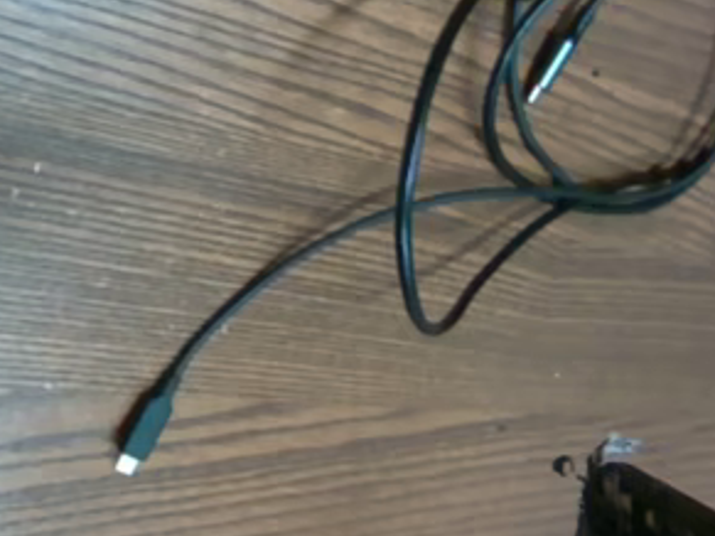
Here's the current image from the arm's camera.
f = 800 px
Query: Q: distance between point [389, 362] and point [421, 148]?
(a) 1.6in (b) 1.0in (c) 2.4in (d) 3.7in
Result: (d) 3.7in
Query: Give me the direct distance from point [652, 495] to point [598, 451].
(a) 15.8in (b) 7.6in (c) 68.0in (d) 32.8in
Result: (a) 15.8in
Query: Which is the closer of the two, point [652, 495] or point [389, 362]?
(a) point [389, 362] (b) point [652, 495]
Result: (b) point [652, 495]
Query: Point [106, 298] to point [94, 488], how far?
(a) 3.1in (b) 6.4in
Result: (a) 3.1in
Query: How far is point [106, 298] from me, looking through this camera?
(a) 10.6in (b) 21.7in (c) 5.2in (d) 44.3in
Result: (a) 10.6in
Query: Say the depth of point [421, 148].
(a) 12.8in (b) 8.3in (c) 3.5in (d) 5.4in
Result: (a) 12.8in
